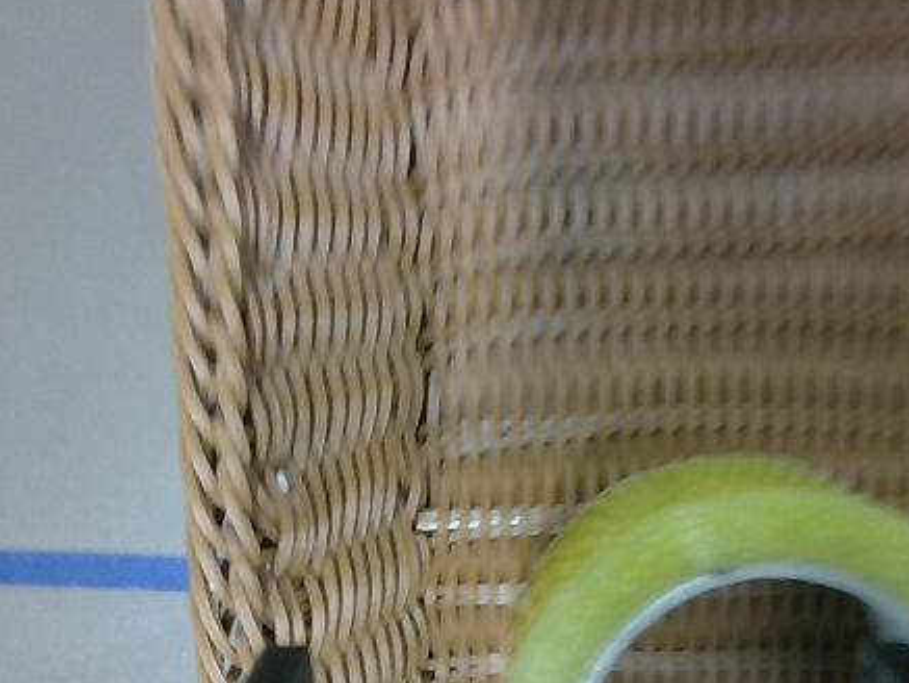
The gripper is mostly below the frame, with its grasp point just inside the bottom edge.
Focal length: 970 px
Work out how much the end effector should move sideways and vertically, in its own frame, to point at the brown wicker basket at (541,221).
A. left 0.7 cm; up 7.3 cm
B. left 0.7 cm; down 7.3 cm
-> A
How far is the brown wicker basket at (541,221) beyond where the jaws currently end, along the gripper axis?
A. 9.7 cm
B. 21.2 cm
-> A
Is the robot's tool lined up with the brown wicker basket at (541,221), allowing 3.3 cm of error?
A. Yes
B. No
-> B
